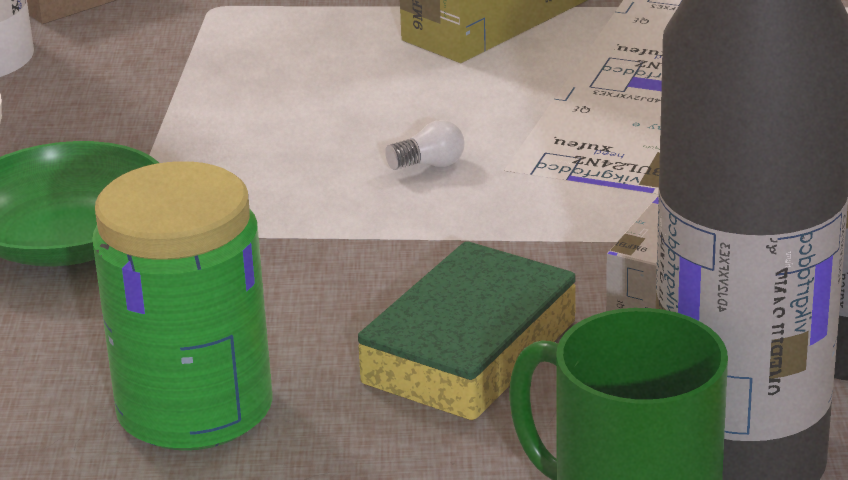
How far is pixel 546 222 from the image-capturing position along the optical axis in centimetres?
126.8

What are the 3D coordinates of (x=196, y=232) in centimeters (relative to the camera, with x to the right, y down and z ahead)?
(-11.0, -0.4, 101.7)

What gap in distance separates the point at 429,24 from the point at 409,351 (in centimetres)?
42.3

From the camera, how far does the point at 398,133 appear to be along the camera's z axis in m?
1.373

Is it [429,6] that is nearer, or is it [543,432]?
[543,432]

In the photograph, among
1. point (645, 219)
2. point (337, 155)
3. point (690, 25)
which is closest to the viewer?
point (690, 25)

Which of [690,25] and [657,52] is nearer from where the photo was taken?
[690,25]

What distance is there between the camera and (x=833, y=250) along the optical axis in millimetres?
970

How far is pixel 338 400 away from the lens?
1.116 meters

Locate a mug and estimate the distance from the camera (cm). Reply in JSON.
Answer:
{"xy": [627, 426], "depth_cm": 91.6}

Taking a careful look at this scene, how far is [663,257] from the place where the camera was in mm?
991

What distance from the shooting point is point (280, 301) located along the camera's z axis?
1.202m

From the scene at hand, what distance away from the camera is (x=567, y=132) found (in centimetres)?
136.5

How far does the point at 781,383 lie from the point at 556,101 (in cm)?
45.0

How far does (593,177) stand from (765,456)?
0.339 meters

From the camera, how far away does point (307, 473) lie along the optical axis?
41.82 inches

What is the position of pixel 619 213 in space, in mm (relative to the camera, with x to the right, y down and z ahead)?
(119, -16, 1274)

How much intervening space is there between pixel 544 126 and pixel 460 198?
10.7 centimetres

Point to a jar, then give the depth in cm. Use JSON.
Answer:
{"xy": [183, 304], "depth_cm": 103.0}
